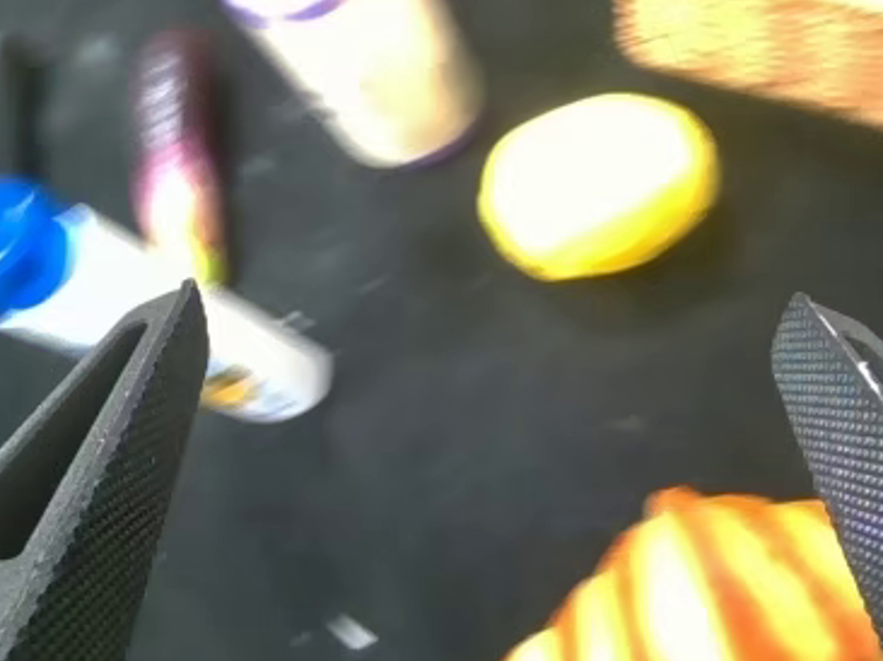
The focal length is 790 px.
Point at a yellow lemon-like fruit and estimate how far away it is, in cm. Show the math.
Position in the image: (599, 179)
Opposite edges: (571, 103), (626, 268)
Span in the image = √((626 - 571)² + (268 - 103)²) = 174 px
Real span ≈ 6.4 cm
Depth = focal length · real span / span in the image = 790 · 6.4 / 174 = 29.1 cm
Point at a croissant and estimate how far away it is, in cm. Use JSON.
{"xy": [703, 659], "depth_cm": 22.2}
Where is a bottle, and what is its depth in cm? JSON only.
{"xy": [42, 266], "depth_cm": 21.9}
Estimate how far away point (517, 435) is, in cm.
31.1
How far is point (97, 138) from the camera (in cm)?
46.1
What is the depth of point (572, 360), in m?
0.311
